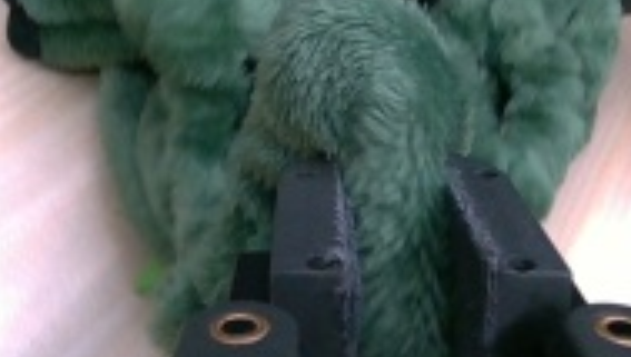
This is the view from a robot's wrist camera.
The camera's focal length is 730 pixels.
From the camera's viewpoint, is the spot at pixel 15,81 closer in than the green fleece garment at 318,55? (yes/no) no
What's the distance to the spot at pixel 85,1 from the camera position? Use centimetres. Looks like 19.9 cm.
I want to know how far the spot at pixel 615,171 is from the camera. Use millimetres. Somewhere near 263 mm.
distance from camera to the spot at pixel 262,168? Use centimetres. Close to 12.1 cm.
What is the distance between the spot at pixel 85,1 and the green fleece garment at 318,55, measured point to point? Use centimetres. Just about 12.2 cm.
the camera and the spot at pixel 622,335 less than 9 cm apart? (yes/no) yes
